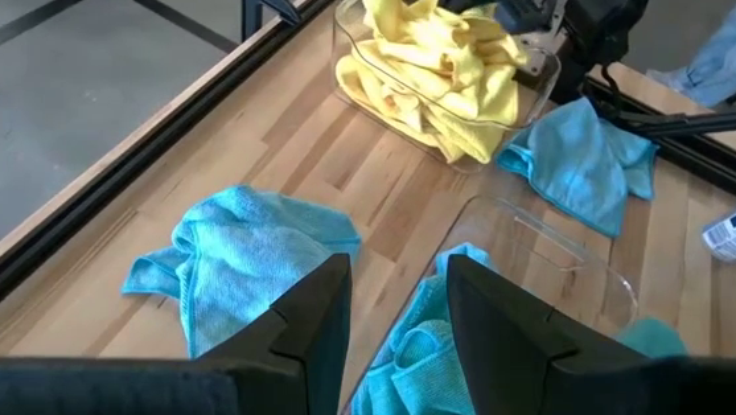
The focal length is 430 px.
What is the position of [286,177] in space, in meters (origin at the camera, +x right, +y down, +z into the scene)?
(-0.091, -0.033, 0.478)

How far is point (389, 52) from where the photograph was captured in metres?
0.485

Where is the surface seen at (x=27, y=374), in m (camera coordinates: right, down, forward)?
(-0.028, 0.014, 0.034)

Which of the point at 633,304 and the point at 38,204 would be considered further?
the point at 38,204

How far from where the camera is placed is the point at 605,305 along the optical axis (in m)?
0.482

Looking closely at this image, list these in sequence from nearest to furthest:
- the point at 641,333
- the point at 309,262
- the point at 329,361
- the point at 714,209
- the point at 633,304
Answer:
the point at 329,361 → the point at 309,262 → the point at 641,333 → the point at 633,304 → the point at 714,209

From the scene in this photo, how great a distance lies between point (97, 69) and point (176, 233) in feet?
4.996

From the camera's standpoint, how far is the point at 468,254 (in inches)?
17.27

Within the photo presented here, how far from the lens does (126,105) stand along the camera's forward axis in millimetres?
1497

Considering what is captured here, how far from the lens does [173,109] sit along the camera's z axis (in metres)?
0.473

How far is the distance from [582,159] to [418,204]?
240mm

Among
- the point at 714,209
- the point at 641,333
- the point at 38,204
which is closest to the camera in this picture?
the point at 641,333

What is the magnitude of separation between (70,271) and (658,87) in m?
0.871

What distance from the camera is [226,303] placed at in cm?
36.2

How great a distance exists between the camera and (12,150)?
1.322 meters

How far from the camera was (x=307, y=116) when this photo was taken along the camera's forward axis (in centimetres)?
52.9

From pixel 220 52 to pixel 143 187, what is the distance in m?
1.480

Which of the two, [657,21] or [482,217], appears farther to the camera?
[657,21]

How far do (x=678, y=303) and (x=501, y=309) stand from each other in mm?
560

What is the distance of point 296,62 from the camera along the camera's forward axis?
572mm

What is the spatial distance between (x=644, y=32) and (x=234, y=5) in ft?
7.650

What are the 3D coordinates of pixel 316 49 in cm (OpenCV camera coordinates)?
(-7.2, -22.1, 59.4)

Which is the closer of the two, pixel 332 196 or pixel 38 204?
pixel 332 196
